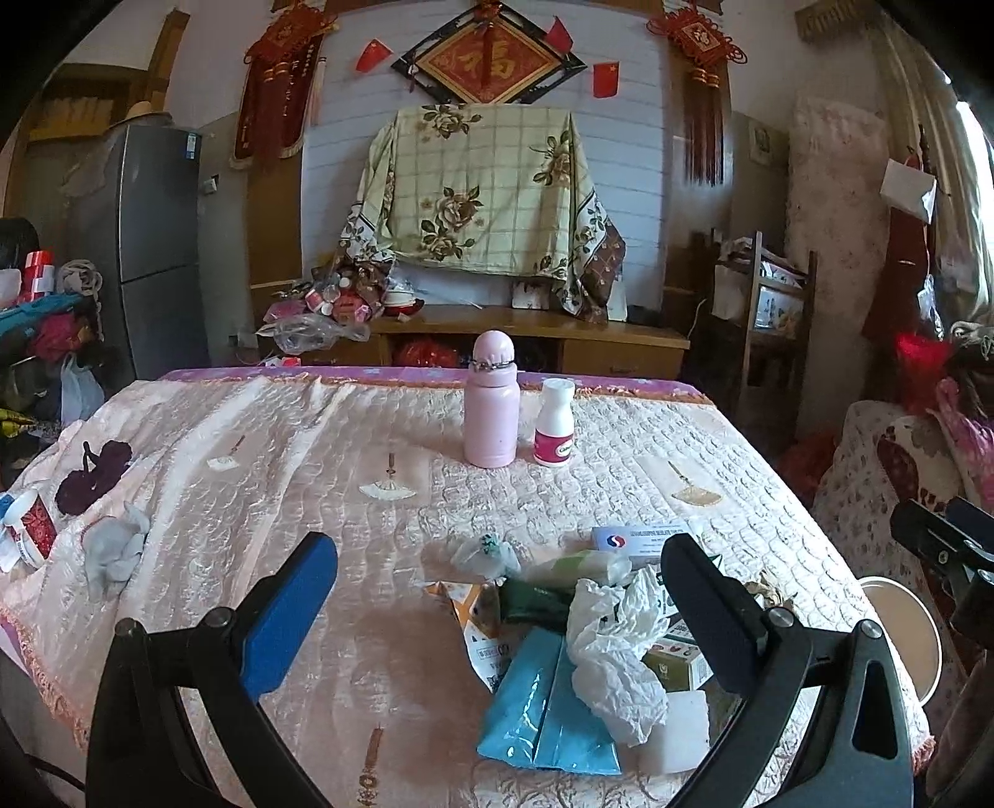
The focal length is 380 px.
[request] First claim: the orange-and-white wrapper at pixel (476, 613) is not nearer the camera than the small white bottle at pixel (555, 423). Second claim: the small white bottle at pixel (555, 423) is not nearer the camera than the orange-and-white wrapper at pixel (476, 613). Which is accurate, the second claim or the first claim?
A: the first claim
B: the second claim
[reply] B
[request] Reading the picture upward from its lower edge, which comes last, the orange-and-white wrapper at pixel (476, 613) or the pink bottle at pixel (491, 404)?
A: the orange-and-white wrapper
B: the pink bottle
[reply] B
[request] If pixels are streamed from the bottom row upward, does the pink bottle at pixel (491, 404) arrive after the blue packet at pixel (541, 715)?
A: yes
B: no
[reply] A
